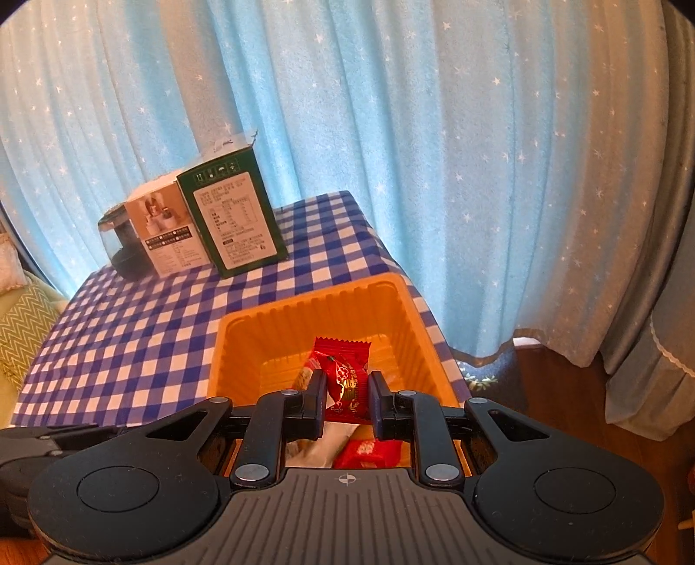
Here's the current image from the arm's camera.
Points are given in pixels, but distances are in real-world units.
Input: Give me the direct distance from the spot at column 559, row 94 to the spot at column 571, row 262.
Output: 54.6 cm
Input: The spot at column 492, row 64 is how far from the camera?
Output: 50.7 cm
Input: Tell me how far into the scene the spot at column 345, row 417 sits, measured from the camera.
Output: 12.7 cm
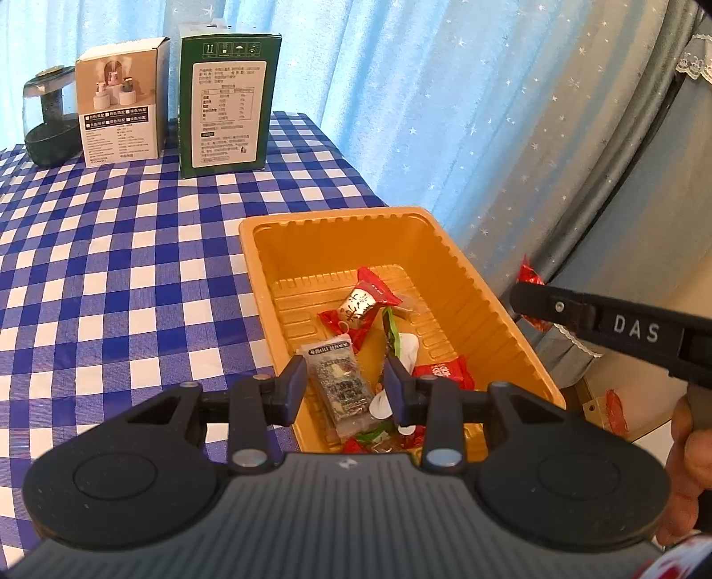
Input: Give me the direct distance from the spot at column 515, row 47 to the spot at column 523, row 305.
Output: 80.2 cm
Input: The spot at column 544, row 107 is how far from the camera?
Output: 76.0 cm
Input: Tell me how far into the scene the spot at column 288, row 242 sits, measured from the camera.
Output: 31.3 cm
